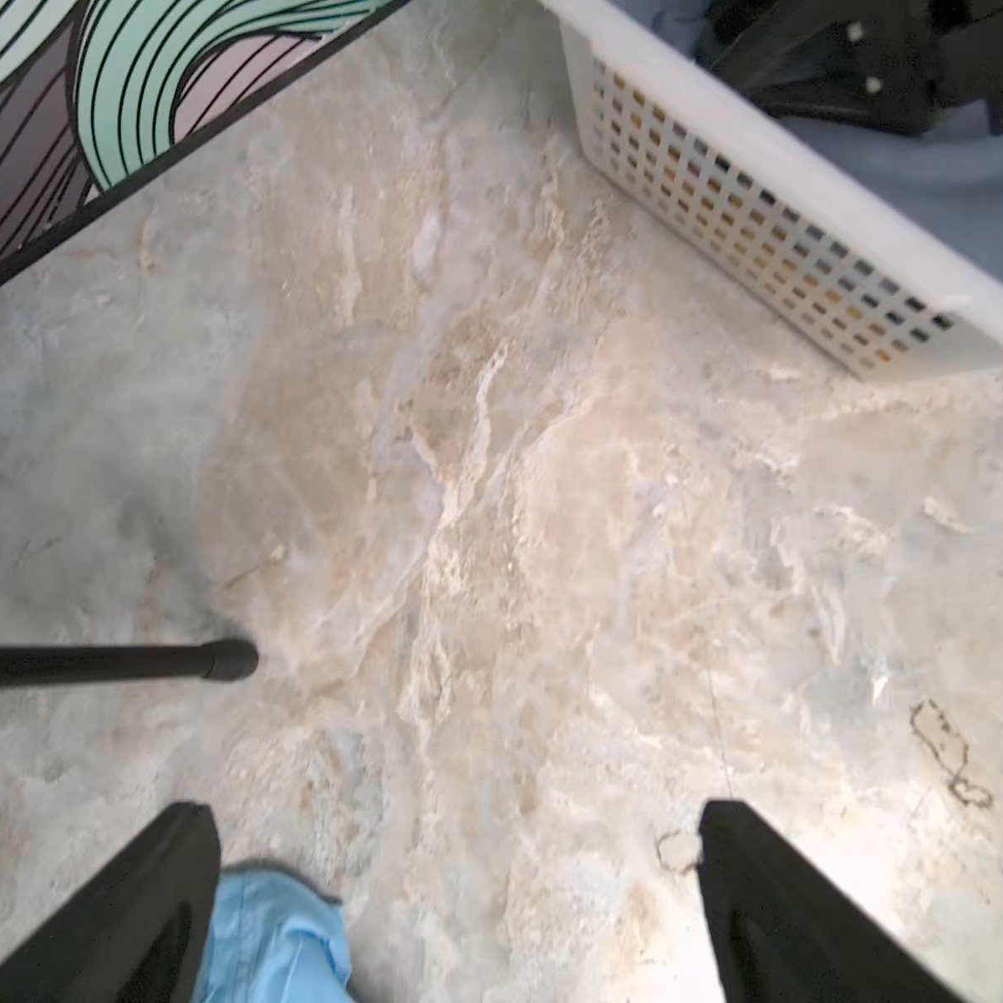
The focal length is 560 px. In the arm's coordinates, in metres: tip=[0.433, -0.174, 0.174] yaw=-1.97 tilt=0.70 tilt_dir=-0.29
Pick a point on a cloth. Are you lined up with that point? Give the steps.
Cloth: pixel (277, 942)
Going straight down, the gripper lands at: (490, 708)
Error right in the image: about -0.086 m
Error up in the image: about -0.082 m
Image right, in the arm's axes = (cos(yaw), sin(yaw)) = (cos(-1.97), sin(-1.97)) = (-0.389, -0.921)
Image up, in the arm's axes = (-sin(yaw), cos(yaw)) = (0.921, -0.389)
Move = error right * image right + error up * image up = -0.086 * (-0.389, -0.921) + (-0.082) * (0.921, -0.389) = (-0.042, 0.111) m
Goal = tip + move = (0.433, -0.174) + (-0.042, 0.111) = (0.391, -0.063) m
Length of the move = sqrt((-0.042)^2 + 0.111^2) = 0.119 m
Lined up (within 0.02 m)? 0.119 >= 0.02, so no
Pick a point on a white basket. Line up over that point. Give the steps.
White basket: pixel (841, 294)
Going straight down, the gripper lands at: (490, 708)
Error right in the image: about 0.144 m
Error up in the image: about 0.154 m
Image right, in the arm's axes = (cos(yaw), sin(yaw)) = (cos(-1.97), sin(-1.97)) = (-0.389, -0.921)
Image up, in the arm's axes = (-sin(yaw), cos(yaw)) = (0.921, -0.389)
Move = error right * image right + error up * image up = 0.144 * (-0.389, -0.921) + 0.154 * (0.921, -0.389) = (0.086, -0.193) m
Goal = tip + move = (0.433, -0.174) + (0.086, -0.193) = (0.519, -0.367) m
Length of the move = sqrt(0.086^2 + (-0.193)^2) = 0.211 m
Lined up before moving (within 0.02 m)? 0.211 >= 0.02, so no
